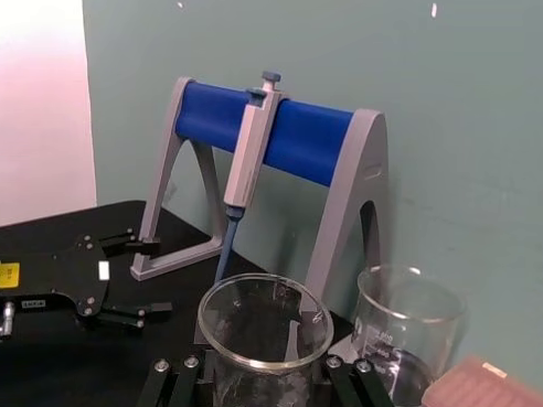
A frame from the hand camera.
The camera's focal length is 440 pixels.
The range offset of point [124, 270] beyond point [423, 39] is 19.8cm.
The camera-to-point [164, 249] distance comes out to 69.4cm.
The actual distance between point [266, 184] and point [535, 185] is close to 33.4cm.
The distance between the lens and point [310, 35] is 50.7cm.
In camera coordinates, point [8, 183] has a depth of 95.0cm.
